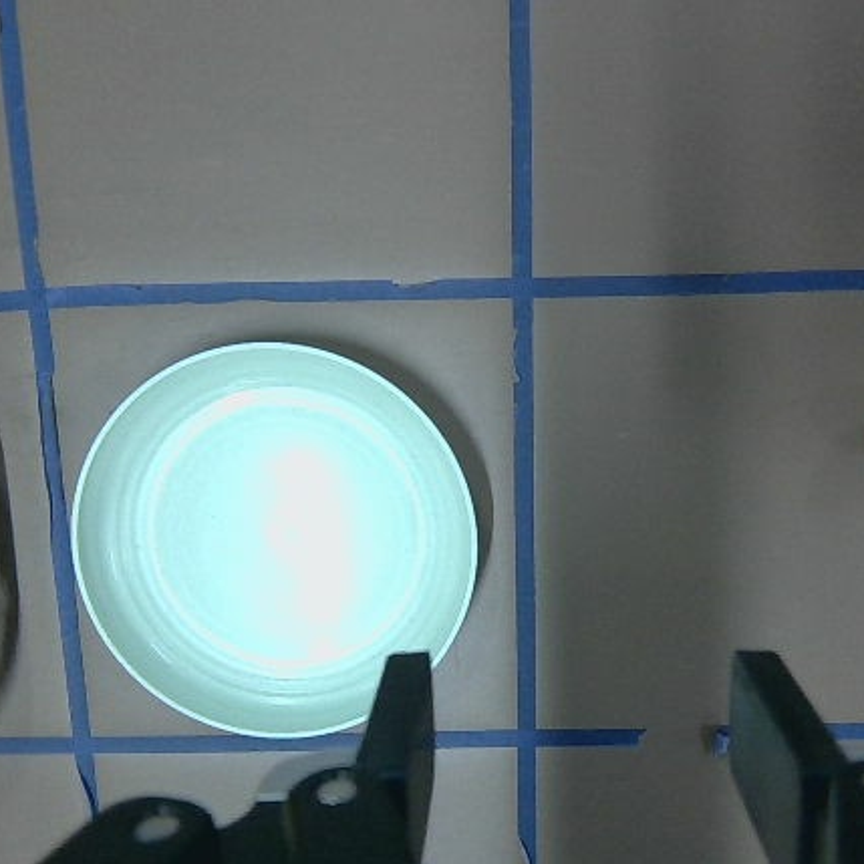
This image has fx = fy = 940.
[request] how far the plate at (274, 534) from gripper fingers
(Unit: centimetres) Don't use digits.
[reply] thirty-four centimetres
